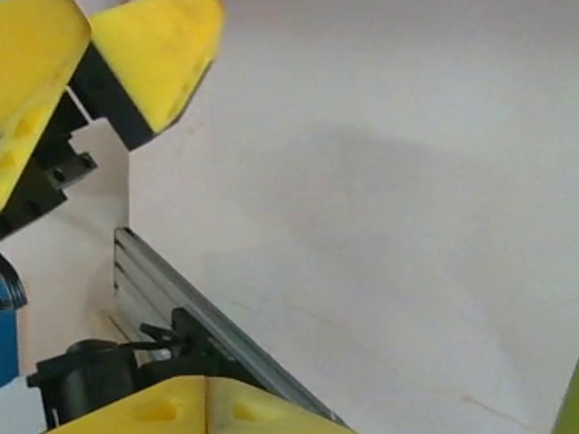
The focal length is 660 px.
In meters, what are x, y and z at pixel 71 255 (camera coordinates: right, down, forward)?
(-0.266, 0.048, 0.783)

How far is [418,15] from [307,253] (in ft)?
0.55

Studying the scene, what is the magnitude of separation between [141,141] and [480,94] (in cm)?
14.7

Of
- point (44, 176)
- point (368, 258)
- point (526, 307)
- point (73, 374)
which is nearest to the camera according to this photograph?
point (44, 176)

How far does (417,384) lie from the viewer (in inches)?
13.92

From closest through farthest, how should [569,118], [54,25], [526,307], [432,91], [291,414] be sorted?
1. [291,414]
2. [54,25]
3. [569,118]
4. [526,307]
5. [432,91]

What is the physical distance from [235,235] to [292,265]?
84 millimetres

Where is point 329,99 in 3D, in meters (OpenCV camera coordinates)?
(0.023, -0.069, 0.389)

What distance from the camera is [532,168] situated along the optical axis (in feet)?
0.91

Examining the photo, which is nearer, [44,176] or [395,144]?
[44,176]

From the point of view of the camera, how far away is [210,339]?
55.8 centimetres

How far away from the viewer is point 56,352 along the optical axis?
809 millimetres

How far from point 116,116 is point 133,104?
1.1 centimetres

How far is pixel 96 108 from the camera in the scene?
267 mm

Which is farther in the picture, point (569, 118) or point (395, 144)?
point (395, 144)

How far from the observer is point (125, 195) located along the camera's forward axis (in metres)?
0.80

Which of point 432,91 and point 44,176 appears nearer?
point 44,176

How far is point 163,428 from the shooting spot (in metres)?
0.08

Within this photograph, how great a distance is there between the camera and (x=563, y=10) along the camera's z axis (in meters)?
0.26

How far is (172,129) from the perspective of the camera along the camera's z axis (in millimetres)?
615

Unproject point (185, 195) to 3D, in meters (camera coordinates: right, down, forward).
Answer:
(-0.096, -0.020, 0.599)

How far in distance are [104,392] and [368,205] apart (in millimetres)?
241

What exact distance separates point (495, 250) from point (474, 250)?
0.01 meters
